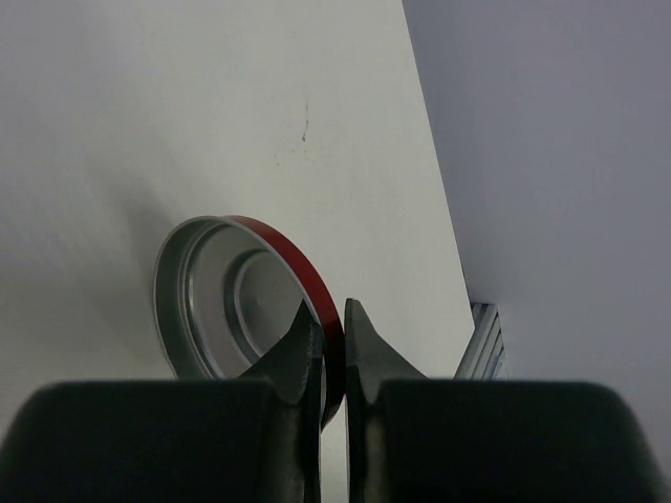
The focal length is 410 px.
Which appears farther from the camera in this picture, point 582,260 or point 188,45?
point 582,260

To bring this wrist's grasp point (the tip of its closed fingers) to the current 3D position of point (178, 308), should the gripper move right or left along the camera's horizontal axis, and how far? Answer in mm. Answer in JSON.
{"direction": "left", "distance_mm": 63}

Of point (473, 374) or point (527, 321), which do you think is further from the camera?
point (527, 321)

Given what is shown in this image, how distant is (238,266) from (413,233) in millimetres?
221

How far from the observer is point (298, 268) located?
0.117m

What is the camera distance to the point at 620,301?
467 mm

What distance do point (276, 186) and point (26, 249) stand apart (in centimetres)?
11.7

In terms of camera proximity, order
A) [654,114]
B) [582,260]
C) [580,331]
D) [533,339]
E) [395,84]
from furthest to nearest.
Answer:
[533,339], [580,331], [582,260], [654,114], [395,84]

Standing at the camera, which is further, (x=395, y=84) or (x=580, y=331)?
(x=580, y=331)

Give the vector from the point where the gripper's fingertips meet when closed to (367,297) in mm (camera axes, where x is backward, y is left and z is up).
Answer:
(-142, -21, -10)

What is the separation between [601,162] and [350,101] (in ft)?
0.923

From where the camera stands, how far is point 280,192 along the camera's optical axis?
8.69 inches

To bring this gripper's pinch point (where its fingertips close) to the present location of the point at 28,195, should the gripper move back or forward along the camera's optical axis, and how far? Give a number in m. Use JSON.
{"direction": "back", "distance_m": 0.020}

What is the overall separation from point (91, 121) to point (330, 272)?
15.1 cm

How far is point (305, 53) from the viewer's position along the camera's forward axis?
23.6cm

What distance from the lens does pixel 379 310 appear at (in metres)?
0.303

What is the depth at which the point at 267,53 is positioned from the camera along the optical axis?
0.698 ft

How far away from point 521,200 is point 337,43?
29.7 cm

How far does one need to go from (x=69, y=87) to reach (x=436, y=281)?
1.051 feet

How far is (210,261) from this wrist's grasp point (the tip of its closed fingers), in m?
0.051

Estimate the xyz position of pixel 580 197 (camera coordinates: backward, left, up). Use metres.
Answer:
(-0.428, -0.253, 0.062)

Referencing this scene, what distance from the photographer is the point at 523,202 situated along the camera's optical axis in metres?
0.462

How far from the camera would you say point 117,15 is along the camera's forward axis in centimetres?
15.2

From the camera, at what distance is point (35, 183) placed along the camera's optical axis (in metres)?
0.131

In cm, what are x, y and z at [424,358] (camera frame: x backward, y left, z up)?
(-36.7, -7.5, -9.2)

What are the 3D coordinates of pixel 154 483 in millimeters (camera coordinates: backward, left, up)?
(-29, 13, -16)

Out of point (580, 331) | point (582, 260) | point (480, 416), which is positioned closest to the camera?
point (480, 416)
